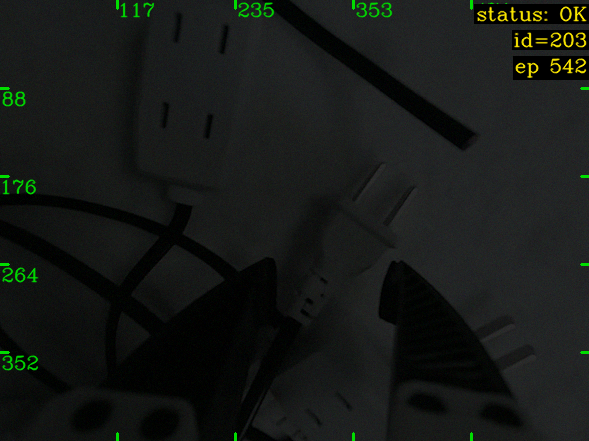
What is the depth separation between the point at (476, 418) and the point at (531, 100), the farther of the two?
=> Estimated 55 mm.
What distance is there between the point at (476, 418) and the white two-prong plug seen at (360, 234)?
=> The distance is about 66 mm.
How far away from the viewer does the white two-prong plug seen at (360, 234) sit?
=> Depth: 130 mm.
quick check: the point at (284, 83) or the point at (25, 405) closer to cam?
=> It's the point at (284, 83).
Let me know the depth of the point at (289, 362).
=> 151 mm.
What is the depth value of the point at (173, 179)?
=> Roughly 135 mm.
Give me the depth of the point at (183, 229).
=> Looks like 143 mm.
